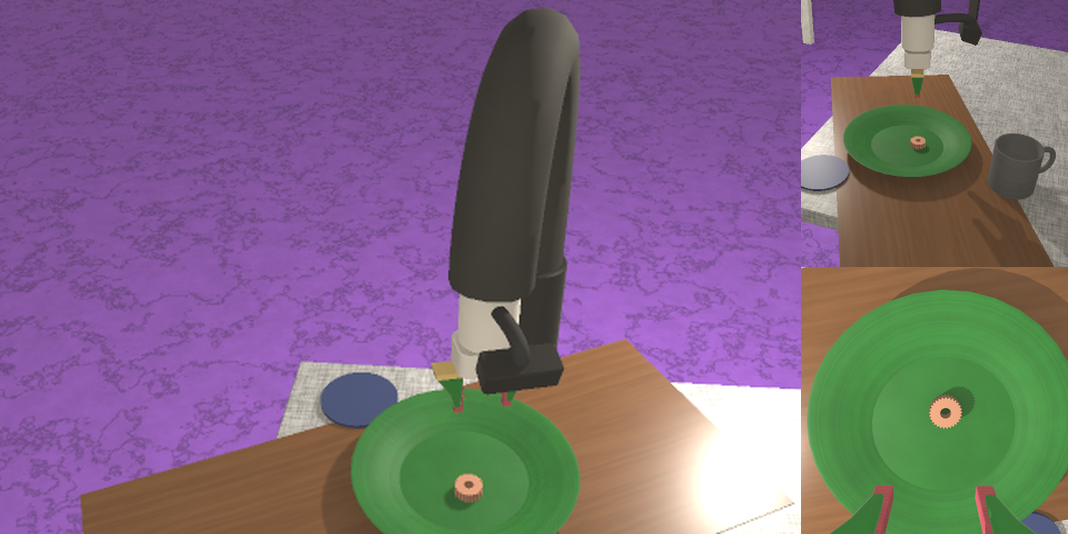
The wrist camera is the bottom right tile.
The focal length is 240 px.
In a straight line, how far is the gear from the fingertips?
Answer: 10.0 centimeters.
Tool tip moves 20 centimeters along its heading. Still short of the plate afterwards? Return a boolean.
Answer: False
Relative to the gripper, how far over to the left or right is the plate?
Answer: 3.4 centimeters left.
Vertically, in the tool's frame, how far is it from the tool tip's line to the plate?
Answer: 1.9 centimeters up.
